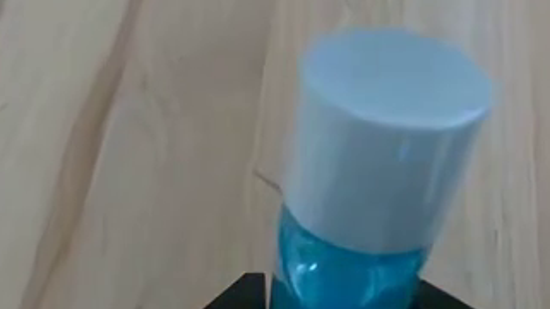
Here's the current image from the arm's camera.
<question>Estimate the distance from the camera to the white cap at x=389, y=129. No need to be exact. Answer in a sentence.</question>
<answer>From the viewpoint of this photo, the white cap at x=389, y=129 is 2 inches away.</answer>
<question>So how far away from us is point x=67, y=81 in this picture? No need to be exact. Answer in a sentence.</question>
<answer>The depth at point x=67, y=81 is 7 inches.</answer>
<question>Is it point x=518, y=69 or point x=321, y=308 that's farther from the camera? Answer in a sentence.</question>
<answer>As for point x=518, y=69 and point x=321, y=308, the farther away is point x=518, y=69.</answer>
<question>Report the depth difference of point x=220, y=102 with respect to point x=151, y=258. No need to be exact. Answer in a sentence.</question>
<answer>Behind point x=151, y=258, at a greater camera distance, sits point x=220, y=102, by 1 inch.</answer>
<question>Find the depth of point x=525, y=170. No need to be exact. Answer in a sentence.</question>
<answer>Relative to the camera, point x=525, y=170 sits at a depth of 7 inches.</answer>
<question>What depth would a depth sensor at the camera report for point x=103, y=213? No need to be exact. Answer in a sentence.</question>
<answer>In this image, the depth of point x=103, y=213 is roughly 6 inches.</answer>
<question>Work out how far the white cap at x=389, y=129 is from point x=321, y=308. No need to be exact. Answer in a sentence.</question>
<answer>The white cap at x=389, y=129 and point x=321, y=308 sit about 1 inch from each other.</answer>
